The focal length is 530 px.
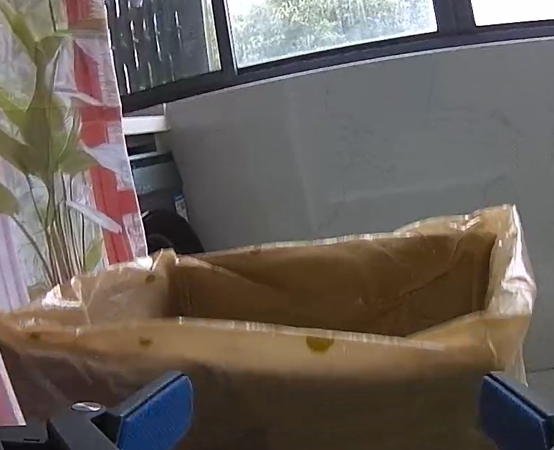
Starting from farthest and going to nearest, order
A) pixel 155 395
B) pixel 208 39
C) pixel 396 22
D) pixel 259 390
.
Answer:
pixel 208 39 > pixel 396 22 > pixel 259 390 > pixel 155 395

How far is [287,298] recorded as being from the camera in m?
0.406

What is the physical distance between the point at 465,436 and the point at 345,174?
1.357 metres

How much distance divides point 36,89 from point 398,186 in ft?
3.320

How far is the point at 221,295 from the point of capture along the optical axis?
43.0cm

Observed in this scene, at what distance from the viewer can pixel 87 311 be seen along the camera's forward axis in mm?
359

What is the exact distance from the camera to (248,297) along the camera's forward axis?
42.0 cm

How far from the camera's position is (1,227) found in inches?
26.76

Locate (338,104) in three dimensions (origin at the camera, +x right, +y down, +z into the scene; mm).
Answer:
(168, -339, 1468)

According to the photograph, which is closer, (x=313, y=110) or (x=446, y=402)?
(x=446, y=402)

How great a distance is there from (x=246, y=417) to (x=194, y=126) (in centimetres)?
147.8

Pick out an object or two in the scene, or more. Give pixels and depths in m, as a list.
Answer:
- loose liner (516, 268): 0.221 m

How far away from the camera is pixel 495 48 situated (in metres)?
1.308

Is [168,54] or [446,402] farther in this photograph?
[168,54]

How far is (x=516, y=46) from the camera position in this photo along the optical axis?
1.290 meters

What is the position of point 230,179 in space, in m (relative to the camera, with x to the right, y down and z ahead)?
(-0.141, -0.137, 1.612)

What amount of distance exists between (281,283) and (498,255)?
179mm

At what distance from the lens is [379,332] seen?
0.377 meters
